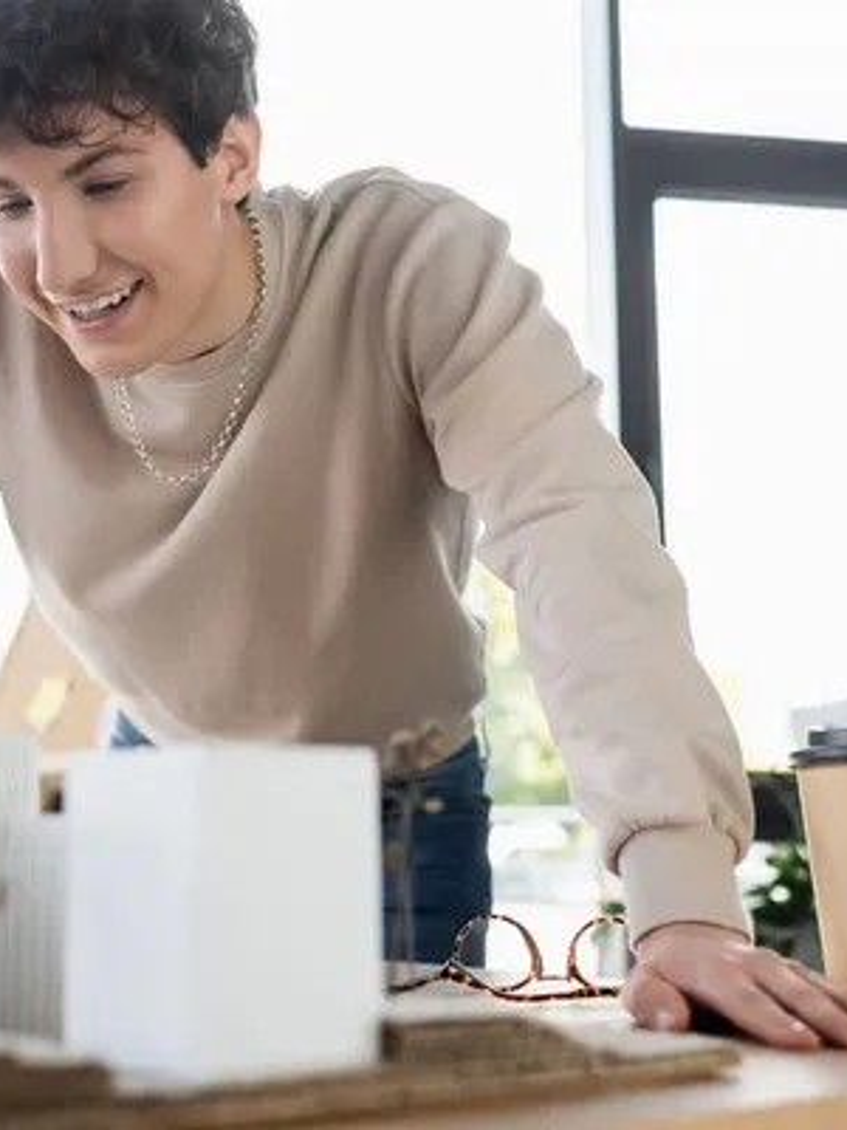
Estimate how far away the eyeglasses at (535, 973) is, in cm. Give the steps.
Edge pixels: (390, 985), (621, 987)
Real size ≈ 14.0 cm
Size in pixels = sqrt((621 - 390)^2 + (987 - 985)^2) = 231 px
Focal length ≈ 1660 px
Depth = focal length * real size / size in pixels = 1660 * 14.0 / 231 = 100.6 cm
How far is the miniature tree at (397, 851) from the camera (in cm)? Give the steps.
Edge pixels: (410, 729), (410, 966)
Real size ≈ 9.5 cm
Size in pixels = 966 - 729 = 237 px
Depth = focal length * real size / size in pixels = 1660 * 9.5 / 237 = 66.5 cm
